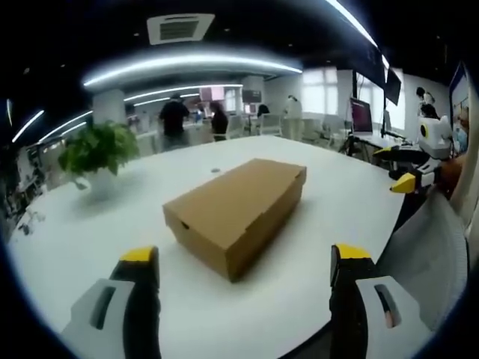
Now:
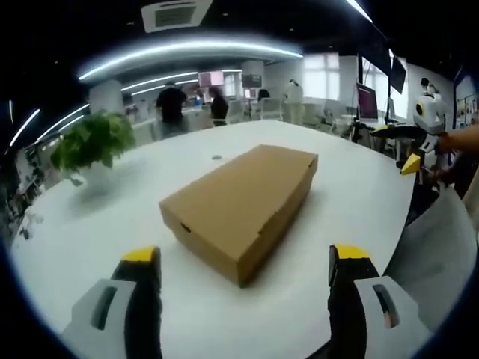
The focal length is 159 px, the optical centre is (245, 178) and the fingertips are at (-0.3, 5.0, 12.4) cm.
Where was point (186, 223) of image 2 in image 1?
[185, 221]
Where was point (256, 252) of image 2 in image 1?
[244, 248]
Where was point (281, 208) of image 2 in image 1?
[267, 210]
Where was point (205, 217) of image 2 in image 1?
[203, 215]
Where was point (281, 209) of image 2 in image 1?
[267, 211]
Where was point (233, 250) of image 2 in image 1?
[223, 243]
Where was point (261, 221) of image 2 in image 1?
[249, 220]
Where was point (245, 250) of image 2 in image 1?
[232, 243]
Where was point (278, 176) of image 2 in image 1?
[269, 184]
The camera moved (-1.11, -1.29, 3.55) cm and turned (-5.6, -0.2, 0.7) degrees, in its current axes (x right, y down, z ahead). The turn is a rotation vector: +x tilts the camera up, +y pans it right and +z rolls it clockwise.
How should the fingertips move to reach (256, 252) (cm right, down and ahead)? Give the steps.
Match in image 1: (244, 248)
Lens distortion: small
With the camera's turn undone = (244, 248) rotated by (5.6, 0.2, -0.7) degrees = (245, 230)
Parallax in y = 230 - 252 = -22 px
Pixels from centre = 230 - 178 = 52 px
Depth = (focal length · move down - pixels from centre · move ahead) / parallax = (159 · (-1.29) - 52 · 3.55) / (-22) = (-205.11 - 184.6) / (-22) = -389.71 / (-22) = 17.7 cm
Right of the camera ≈ 1.3 cm
Down from the camera ≈ 9.0 cm
Offset = (right, down, depth) - fingertips = (1.3, 9.0, 17.7) - (-0.3, 5.0, 12.4) = (1.6, 4.0, 5.3) cm
Between the fingers? no
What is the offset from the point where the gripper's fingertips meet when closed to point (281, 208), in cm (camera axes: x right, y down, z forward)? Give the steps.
Match in image 1: (267, 210)
Lens distortion: small
With the camera's turn undone = (267, 210) rotated by (5.6, 0.2, -0.7) degrees = (268, 194)
Parallax in y = 194 - 208 = -14 px
Pixels from centre = 194 - 178 = 16 px
Depth = (focal length · move down - pixels from centre · move ahead) / parallax = (159 · (-1.29) - 16 · 3.55) / (-14) = (-205.11 - 56.8) / (-14) = -261.91 / (-14) = 18.7 cm
Right of the camera ≈ 4.4 cm
Down from the camera ≈ 3.6 cm
Offset = (right, down, depth) - fingertips = (4.4, 3.6, 18.7) - (-0.3, 5.0, 12.4) = (4.7, -1.4, 6.3) cm
Between the fingers? no
